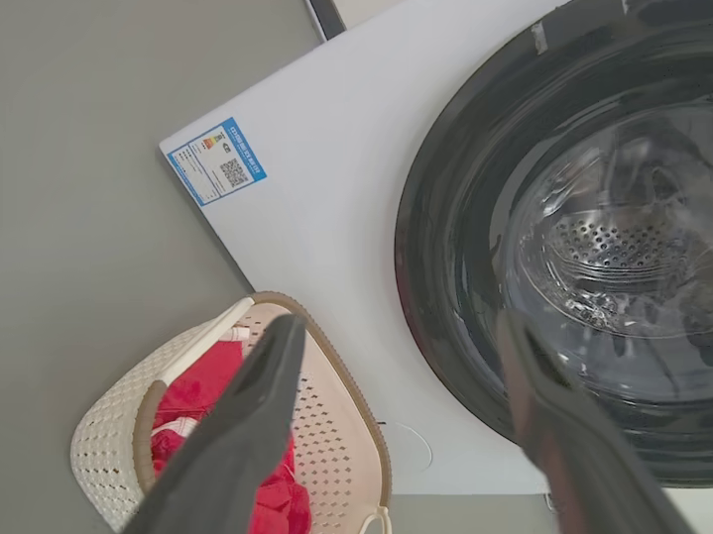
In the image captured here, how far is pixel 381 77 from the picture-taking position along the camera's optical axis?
42.1 centimetres

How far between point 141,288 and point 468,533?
0.81 meters

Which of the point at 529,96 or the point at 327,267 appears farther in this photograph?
the point at 327,267

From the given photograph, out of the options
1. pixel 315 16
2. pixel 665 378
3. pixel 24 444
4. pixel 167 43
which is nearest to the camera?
pixel 24 444

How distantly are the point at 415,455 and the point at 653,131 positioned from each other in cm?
49.4

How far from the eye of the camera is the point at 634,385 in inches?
18.90

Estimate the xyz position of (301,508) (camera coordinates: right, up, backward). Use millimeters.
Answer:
(-61, -271, -539)

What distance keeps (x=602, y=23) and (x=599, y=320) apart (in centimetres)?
28.1

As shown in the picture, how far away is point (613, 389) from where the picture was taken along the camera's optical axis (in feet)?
1.60

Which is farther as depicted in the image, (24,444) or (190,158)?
(190,158)

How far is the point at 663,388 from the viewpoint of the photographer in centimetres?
46.7

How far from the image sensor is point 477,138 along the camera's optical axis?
39.1 cm

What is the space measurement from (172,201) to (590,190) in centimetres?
43.5

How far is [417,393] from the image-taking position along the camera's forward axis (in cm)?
59.2

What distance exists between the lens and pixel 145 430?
33.6 cm

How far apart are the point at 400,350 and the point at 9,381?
0.36 metres

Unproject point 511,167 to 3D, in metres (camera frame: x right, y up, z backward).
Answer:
(0.130, 0.083, -0.405)

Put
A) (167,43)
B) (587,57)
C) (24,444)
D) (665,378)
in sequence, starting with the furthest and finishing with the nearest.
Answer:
(167,43)
(665,378)
(24,444)
(587,57)

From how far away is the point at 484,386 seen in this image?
1.669ft

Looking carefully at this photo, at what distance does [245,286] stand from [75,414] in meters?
0.23

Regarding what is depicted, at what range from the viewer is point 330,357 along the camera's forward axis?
1.709 feet

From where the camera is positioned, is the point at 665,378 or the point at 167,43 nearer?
the point at 665,378

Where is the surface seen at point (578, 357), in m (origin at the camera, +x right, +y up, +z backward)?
(0.235, -0.096, -0.493)
